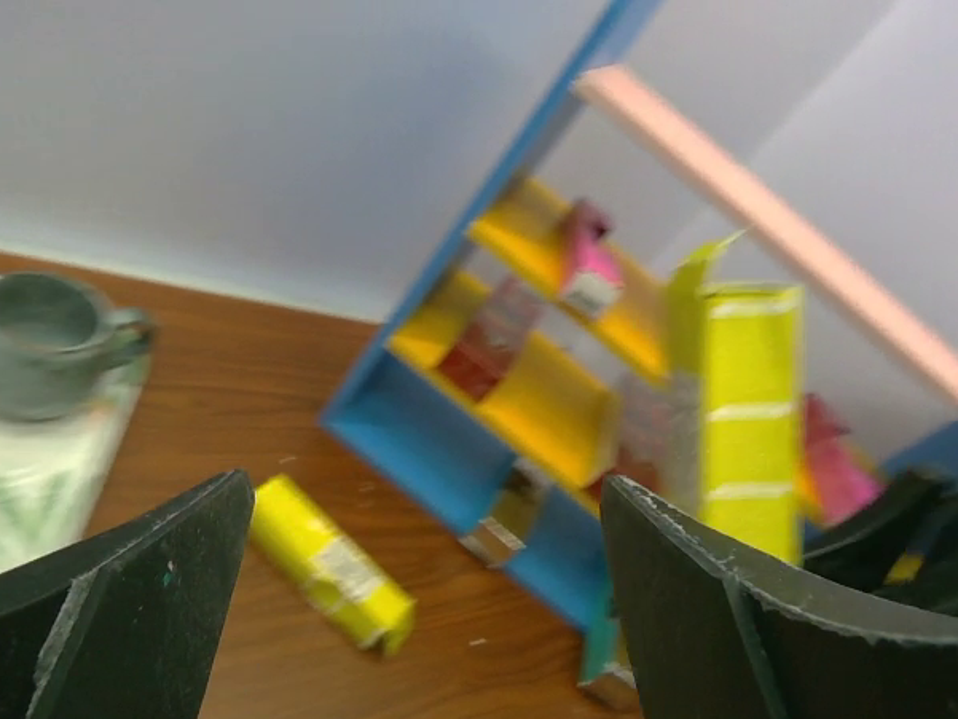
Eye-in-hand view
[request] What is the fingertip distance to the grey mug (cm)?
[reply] 44 centimetres
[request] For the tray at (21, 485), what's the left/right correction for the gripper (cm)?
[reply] 30 centimetres to the left
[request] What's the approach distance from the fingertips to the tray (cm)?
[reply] 16 centimetres
